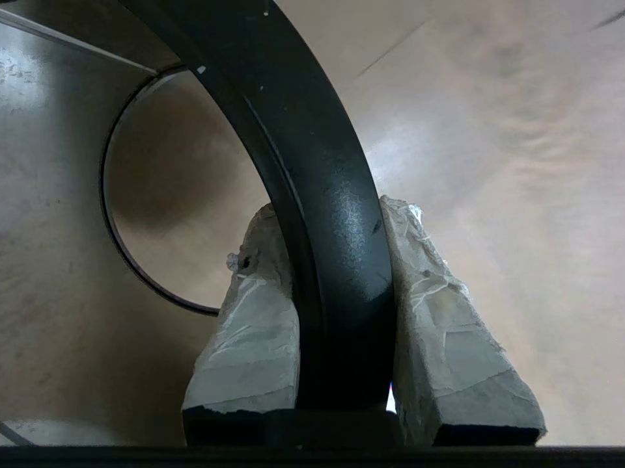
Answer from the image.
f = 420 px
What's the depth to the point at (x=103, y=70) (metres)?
0.458 m

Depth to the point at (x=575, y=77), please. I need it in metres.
0.634 m

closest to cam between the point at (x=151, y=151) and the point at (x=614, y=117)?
the point at (x=151, y=151)

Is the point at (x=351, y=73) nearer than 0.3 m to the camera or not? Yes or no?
no

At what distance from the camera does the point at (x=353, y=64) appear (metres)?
0.553 m

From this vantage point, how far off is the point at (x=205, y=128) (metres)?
0.507 m

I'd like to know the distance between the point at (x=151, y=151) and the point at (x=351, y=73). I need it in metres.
0.274 m

